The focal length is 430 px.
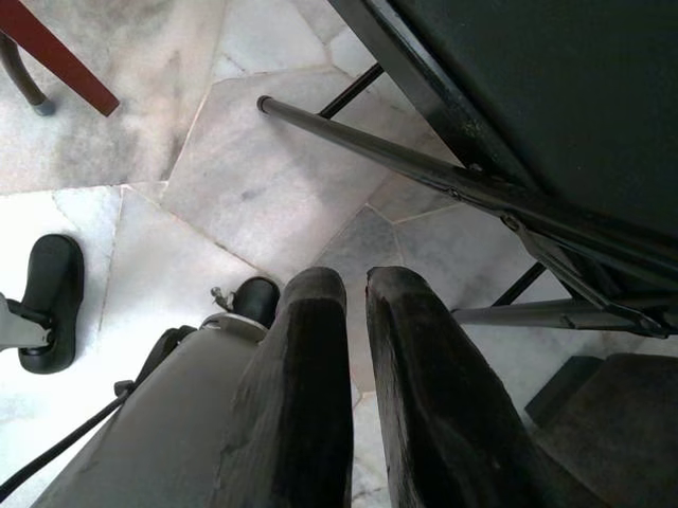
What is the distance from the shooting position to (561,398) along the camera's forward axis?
642mm

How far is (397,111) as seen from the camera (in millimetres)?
657

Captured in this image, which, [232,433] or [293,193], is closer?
[232,433]

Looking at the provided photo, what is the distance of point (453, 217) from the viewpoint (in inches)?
26.52

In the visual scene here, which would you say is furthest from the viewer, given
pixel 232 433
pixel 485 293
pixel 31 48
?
pixel 485 293

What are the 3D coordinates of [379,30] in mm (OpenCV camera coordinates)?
(24, -133, 257)

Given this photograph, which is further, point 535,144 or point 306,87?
point 306,87

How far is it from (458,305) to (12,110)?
0.713 meters

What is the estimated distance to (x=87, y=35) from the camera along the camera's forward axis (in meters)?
0.608

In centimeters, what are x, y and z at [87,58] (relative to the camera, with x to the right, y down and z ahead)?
(-36.0, -27.4, 60.8)

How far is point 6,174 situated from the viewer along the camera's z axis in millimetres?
603

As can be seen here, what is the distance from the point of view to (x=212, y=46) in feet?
2.053

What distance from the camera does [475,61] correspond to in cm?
23.8

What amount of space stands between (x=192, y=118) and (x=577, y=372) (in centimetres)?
70.1

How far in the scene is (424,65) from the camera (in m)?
0.252

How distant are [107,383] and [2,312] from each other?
19.4cm

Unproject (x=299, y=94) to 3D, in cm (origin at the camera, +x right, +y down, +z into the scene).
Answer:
(-6.0, -23.3, 64.0)

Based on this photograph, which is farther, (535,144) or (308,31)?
(308,31)

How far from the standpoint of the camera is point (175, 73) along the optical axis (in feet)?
2.038

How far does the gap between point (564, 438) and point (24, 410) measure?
761 mm

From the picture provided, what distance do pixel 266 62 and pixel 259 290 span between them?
0.338 meters

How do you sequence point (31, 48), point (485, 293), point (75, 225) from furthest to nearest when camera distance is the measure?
1. point (485, 293)
2. point (75, 225)
3. point (31, 48)

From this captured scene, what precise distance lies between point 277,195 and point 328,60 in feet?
0.714
